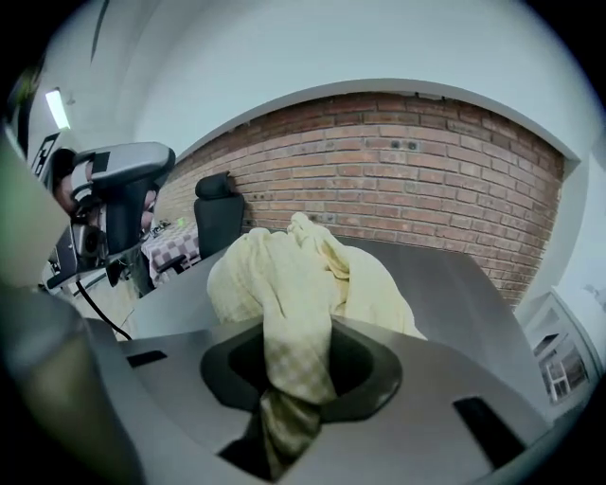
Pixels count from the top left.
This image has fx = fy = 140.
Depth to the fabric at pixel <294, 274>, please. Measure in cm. 11.1cm
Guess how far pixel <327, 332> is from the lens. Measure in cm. 9.2cm
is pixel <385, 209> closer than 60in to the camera yes
